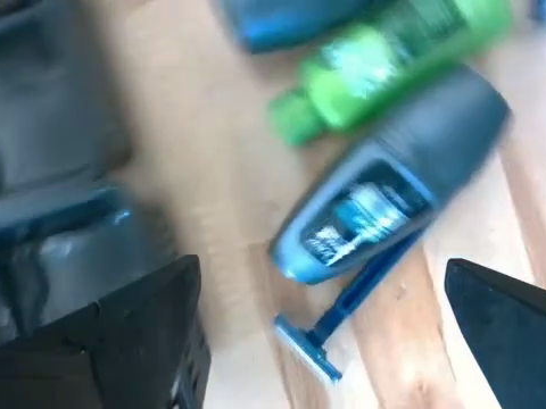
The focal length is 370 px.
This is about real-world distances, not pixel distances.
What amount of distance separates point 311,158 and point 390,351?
10.3 centimetres

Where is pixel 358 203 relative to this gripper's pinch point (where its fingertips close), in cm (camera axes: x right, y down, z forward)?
(1.8, -2.1, 3.4)

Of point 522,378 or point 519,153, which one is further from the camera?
point 519,153

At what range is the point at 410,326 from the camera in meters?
0.176

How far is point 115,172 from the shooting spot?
19.0cm

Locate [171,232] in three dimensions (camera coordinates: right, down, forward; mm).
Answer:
(-52, 14, 190)

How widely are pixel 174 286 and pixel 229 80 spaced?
0.398 feet

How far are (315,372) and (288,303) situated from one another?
37 mm

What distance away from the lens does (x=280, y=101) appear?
0.160m

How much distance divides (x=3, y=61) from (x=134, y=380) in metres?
0.198

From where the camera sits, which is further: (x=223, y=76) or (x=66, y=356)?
(x=223, y=76)

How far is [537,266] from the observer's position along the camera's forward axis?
0.538ft

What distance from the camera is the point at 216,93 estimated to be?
0.595 feet

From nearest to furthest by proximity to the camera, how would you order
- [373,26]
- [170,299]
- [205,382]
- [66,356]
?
[66,356] → [170,299] → [373,26] → [205,382]

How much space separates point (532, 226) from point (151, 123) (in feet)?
0.621

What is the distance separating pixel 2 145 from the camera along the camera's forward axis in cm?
20.0

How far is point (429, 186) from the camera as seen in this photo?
0.135 metres

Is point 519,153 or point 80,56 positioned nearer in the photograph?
point 519,153

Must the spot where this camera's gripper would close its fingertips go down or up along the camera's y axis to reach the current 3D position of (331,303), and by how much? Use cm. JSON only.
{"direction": "down", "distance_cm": 2.9}

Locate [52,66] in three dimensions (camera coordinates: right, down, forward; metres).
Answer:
(-0.112, -0.070, 0.192)

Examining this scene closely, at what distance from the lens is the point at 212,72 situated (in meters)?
0.181

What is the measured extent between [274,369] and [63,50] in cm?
19.4

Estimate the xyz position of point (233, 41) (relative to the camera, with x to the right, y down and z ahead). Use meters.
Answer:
(-0.019, -0.078, 0.178)

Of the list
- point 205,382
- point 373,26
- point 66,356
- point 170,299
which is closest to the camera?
point 66,356

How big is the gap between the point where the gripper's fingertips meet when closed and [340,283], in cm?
7.5

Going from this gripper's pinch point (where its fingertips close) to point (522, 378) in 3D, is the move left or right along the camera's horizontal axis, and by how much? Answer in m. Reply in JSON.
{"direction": "right", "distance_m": 0.037}

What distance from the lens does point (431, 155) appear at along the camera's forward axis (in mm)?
134
